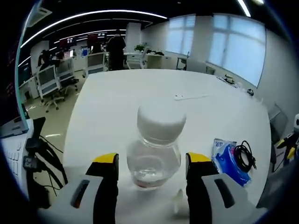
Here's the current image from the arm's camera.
the point at <152, 189> camera range ... 6 inches
the white table at <136, 93> camera range ... 18 inches
the point at <161, 58> camera range ... 116 inches
the blue packet at <226, 157> camera range ... 7 inches
the point at <205, 148> camera range ... 9 inches
the point at <175, 64> camera range ... 130 inches
